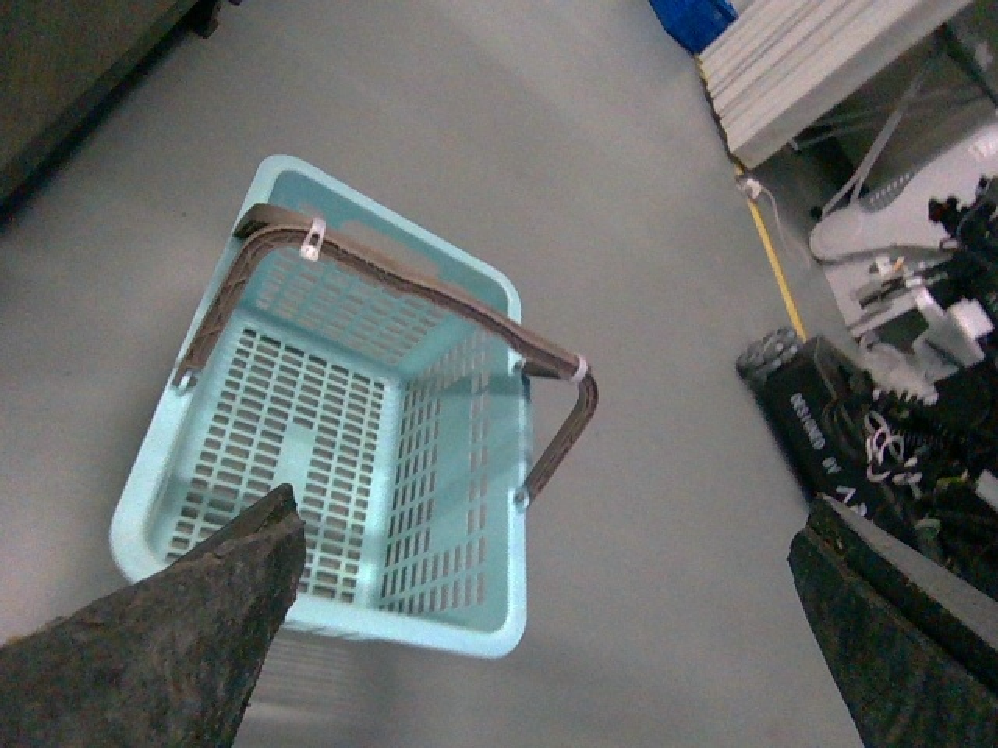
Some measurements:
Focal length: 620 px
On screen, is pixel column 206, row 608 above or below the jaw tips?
below

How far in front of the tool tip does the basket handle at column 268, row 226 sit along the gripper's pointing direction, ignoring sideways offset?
27.9 cm

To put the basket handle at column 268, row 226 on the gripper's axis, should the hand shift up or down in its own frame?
down

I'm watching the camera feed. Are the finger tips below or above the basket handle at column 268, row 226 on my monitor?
below

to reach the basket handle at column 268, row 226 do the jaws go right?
no

